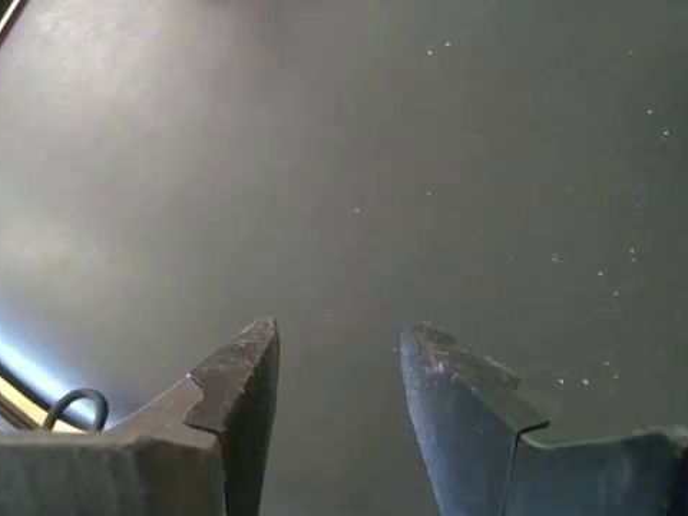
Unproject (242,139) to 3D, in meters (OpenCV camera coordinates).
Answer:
(-0.070, -0.081, 0.315)

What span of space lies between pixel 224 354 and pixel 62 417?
272 millimetres

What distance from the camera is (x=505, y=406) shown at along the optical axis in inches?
2.69

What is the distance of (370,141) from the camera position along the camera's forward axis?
0.299 meters

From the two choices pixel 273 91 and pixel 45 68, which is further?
pixel 45 68

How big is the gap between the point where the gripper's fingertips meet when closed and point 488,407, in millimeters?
46

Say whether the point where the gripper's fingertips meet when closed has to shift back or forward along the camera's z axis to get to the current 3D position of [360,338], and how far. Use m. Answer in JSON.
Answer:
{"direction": "forward", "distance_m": 0.160}

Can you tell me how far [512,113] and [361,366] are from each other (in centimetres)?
17.4

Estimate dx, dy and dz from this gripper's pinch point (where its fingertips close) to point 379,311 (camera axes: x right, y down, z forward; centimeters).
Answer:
(1.9, 1.1, 16.2)

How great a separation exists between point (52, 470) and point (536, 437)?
0.054 metres

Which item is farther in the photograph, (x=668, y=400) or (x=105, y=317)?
(x=105, y=317)

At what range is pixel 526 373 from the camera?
0.252 meters

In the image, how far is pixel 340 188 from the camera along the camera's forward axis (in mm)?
294

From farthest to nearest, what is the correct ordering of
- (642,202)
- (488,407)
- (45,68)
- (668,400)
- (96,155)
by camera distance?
(45,68)
(96,155)
(642,202)
(668,400)
(488,407)

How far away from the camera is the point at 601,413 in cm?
24.2

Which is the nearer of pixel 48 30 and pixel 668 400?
pixel 668 400

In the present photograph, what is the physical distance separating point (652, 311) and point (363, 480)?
17.4 cm

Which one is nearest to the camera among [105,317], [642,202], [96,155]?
[642,202]

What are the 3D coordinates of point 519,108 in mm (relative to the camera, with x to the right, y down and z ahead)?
(104, -89, 287)

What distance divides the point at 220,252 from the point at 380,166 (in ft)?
0.382

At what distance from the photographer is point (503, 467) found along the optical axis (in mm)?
66

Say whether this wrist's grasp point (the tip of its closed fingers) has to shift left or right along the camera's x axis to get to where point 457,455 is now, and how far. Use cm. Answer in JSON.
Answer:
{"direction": "right", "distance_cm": 1.9}

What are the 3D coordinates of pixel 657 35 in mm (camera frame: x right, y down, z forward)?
(179, -128, 283)

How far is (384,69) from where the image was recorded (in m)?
0.309

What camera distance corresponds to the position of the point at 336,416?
262mm

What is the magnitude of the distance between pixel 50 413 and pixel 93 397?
2.8 centimetres

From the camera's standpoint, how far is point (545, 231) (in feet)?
0.878
